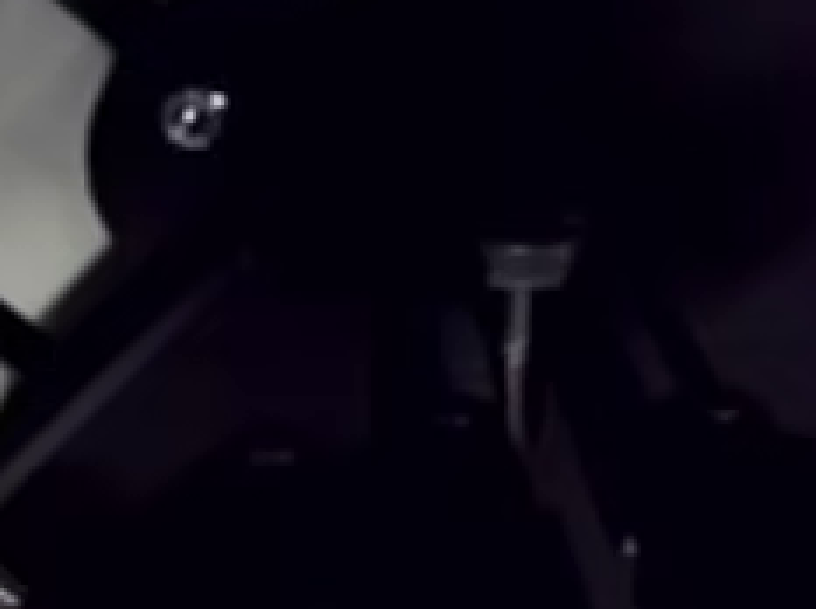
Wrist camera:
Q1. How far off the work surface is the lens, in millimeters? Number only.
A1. 159

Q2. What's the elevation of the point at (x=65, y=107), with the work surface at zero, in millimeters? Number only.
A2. 0

